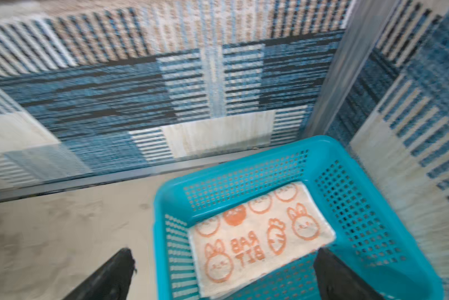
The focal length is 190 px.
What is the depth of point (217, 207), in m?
0.403
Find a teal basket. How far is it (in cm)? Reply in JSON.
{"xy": [359, 210], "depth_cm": 32.4}
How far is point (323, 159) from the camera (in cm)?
38.0
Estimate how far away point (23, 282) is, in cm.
35.8
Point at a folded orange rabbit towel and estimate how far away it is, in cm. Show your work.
Position in the image: (261, 238)
Endpoints: (195, 268), (316, 206)
Apparent size = √((316 - 195)² + (268 - 206)²) = 136 px
Actual size ≈ 25.7 cm
Depth = focal length × actual size / apparent size = 190 × 25.7 / 136 = 35.9 cm
